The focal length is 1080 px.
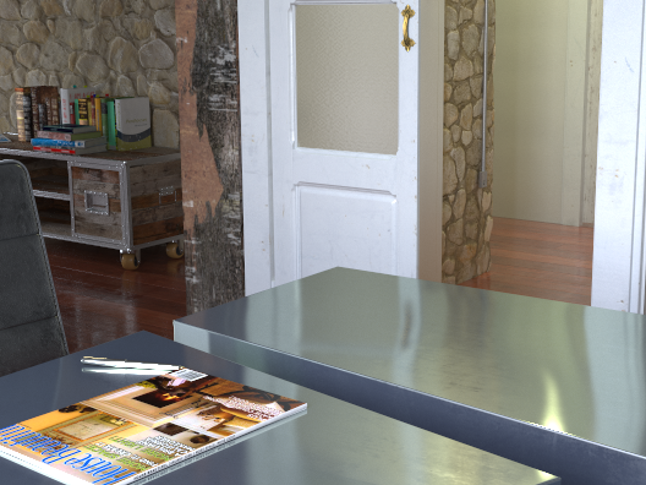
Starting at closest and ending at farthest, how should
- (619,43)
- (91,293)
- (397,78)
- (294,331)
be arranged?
(294,331), (619,43), (397,78), (91,293)

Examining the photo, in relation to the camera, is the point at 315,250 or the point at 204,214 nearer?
the point at 315,250

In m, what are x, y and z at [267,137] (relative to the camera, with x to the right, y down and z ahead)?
(-0.17, -0.31, 3.24)

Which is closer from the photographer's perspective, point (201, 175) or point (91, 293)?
point (201, 175)

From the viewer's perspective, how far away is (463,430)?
4.32 feet

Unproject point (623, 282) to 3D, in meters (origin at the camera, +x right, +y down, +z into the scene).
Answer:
(0.74, 0.10, 2.64)

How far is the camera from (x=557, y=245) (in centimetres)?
527

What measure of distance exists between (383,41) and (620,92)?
0.70m

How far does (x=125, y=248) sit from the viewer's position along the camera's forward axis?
473cm

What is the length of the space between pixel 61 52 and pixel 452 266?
2.41 meters

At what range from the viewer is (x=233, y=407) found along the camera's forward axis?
1293 mm

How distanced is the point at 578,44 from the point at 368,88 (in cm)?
286

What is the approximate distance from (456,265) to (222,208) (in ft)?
4.65

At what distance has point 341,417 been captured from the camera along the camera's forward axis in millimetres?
1273

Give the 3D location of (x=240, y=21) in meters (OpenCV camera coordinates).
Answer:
(-0.24, -0.66, 3.22)

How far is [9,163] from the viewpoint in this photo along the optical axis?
1575 millimetres

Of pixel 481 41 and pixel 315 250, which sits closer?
pixel 315 250

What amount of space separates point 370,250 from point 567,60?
2.92 meters

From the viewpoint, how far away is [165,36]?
511 centimetres

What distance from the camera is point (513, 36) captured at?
5.78 metres

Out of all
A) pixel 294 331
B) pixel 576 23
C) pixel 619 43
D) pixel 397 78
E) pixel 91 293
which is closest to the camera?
pixel 294 331

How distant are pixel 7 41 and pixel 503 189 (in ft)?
9.16

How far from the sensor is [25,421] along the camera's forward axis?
4.12ft
